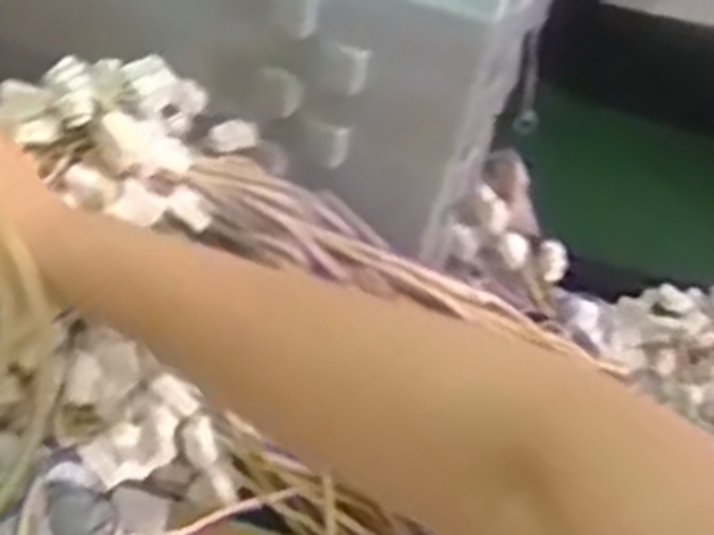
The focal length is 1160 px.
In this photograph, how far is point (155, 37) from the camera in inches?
25.06

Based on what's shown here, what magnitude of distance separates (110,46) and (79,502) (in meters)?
0.270

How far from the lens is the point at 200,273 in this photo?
1.417ft

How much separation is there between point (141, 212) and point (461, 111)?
0.178 m

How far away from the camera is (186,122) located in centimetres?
64.6

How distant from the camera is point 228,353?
1.434 feet

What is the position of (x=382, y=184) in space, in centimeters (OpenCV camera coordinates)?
(1.1, -4.6, 65.4)

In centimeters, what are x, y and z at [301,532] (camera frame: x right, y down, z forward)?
(-3.0, 13.1, 59.2)

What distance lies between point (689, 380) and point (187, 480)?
0.461m

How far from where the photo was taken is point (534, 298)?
83.2cm

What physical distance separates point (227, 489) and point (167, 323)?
6.74 inches

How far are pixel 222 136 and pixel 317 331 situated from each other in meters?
0.247

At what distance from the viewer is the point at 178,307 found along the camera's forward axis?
437 millimetres

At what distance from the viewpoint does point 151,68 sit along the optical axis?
0.599 metres

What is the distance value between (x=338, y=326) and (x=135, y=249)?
0.083 metres

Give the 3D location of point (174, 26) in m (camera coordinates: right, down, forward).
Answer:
(-0.100, -0.133, 0.628)

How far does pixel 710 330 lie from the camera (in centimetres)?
94.0

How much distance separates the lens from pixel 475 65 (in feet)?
1.971
